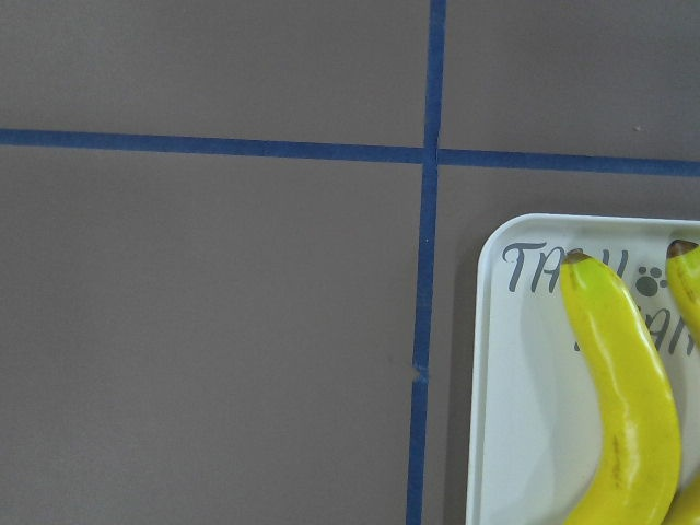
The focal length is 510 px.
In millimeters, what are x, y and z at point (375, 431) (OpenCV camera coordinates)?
(16, 105, 320)

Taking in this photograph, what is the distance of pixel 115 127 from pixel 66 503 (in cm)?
23.8

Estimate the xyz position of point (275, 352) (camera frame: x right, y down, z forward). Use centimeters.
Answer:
(-4.7, 5.5, 31.8)

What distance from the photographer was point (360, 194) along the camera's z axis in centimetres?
31.6

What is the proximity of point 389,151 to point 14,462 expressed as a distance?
1.005ft

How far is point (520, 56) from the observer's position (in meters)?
0.315

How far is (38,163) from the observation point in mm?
314

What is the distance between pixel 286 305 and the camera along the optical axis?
31.8cm

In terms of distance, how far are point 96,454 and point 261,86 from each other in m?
0.252

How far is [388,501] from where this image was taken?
322mm

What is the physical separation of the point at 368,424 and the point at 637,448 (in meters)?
0.156

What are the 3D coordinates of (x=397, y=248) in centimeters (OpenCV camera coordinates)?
(2.9, -1.0, 31.7)

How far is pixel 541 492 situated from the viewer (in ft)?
1.051

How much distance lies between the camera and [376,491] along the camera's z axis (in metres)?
0.321

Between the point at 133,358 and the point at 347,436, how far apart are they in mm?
142

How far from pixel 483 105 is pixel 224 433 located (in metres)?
0.261

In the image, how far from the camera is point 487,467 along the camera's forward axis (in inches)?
12.55

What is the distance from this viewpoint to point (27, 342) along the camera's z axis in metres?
0.317
